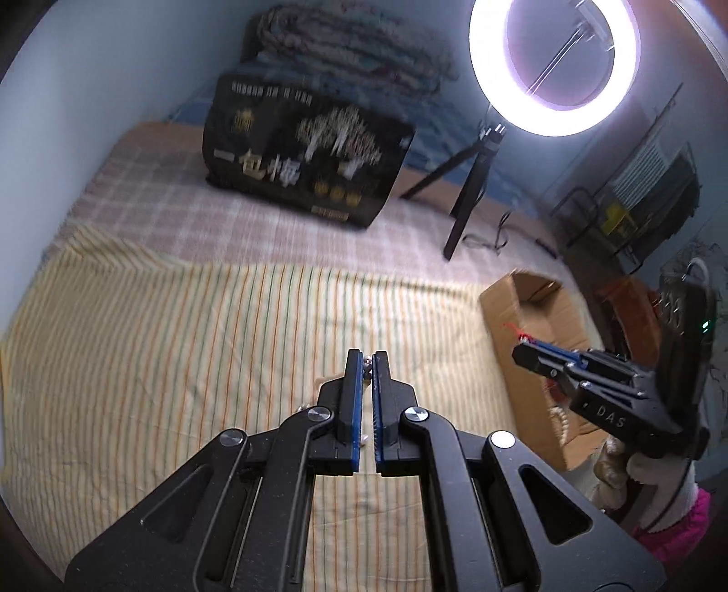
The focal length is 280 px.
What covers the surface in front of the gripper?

It is covered by a pale cloth with thin colored stripes.

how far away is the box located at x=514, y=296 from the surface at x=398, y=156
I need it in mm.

210 millimeters

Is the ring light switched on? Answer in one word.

Yes

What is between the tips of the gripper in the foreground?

A small, shiny, silvery object

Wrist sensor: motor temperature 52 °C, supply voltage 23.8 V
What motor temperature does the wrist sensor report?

52 °C

